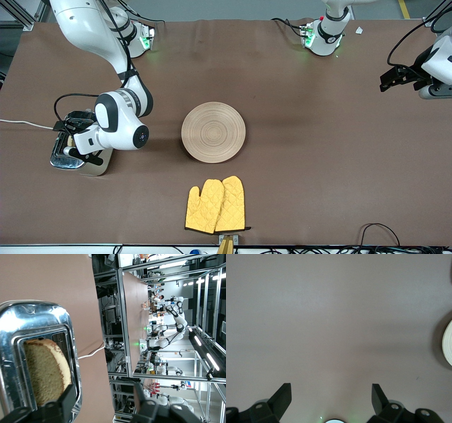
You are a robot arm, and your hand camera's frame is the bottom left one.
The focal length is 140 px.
Input: What is the distance that the fingertips are from the bread at pixel [46, 372]?
A) 17 cm
B) 9 cm
C) 5 cm
Output: B)
